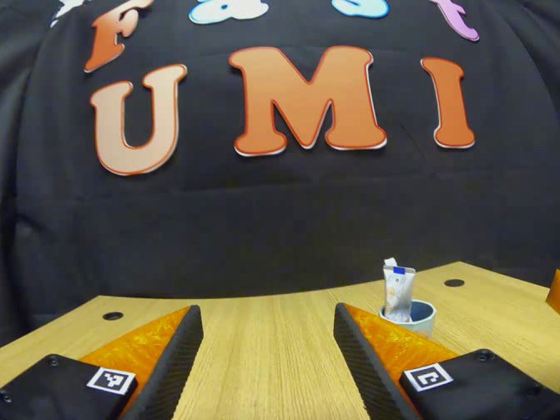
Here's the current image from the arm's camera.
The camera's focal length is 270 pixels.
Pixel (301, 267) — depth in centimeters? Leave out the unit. 67.3
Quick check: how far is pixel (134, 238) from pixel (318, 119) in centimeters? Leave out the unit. 59.9
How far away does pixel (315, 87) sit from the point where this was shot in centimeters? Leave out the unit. 60.2
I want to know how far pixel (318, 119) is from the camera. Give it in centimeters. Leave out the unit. 61.4
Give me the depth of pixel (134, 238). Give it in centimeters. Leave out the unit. 65.2
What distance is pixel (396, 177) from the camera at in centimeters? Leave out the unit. 64.2
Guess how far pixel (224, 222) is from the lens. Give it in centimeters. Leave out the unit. 64.9
